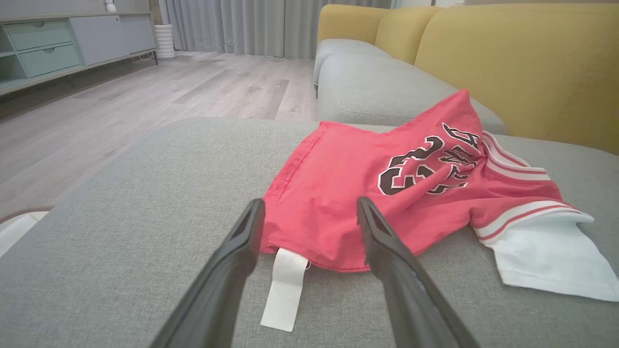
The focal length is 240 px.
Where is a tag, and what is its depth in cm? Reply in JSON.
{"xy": [285, 290], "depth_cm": 19.2}
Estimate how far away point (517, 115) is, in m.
0.712
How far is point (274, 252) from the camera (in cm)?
20.3
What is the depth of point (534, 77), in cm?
66.6
